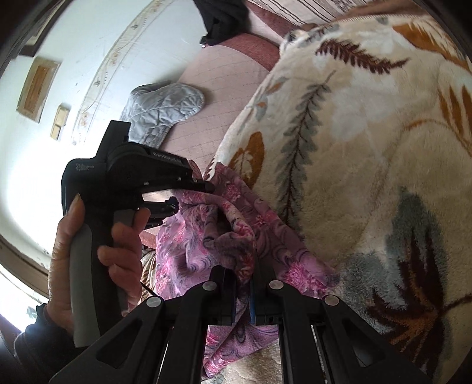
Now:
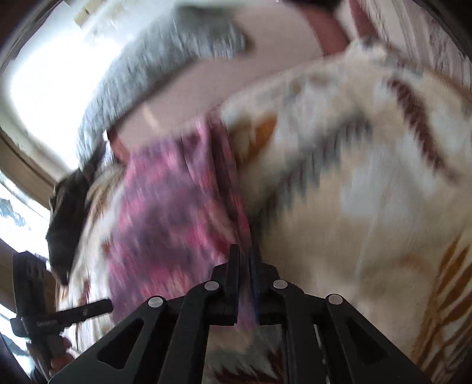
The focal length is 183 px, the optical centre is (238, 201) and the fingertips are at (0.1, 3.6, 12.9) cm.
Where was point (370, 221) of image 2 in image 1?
[363, 130]
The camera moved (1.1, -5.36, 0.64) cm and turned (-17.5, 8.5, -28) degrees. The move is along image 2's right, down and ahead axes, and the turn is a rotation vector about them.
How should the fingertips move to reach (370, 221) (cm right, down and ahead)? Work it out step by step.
Same point in image 1: (363, 130)
Lens distortion: large, but it has little effect on this depth
Corrected for the turn = (363, 130) rotated by (17.5, -8.5, 28) degrees = (370, 137)
Parallax in y = 137 - 221 = -84 px
Pixels from centre = 137 - 201 = -64 px
Depth = (focal length × move down - pixels from centre × move ahead) / parallax = (183 × (-5.36) - (-64) × 0.64) / (-84) = (-980.88 - (-40.96)) / (-84) = -939.92 / (-84) = 11.2 cm
Right of the camera ≈ 10.1 cm
Down from the camera ≈ 1.5 cm
Offset = (right, down, depth) - fingertips = (10.1, 1.5, 11.2) - (0.1, 3.6, 12.9) = (10.0, -2.1, -1.7) cm
Would closing now pinch that exact spot? no
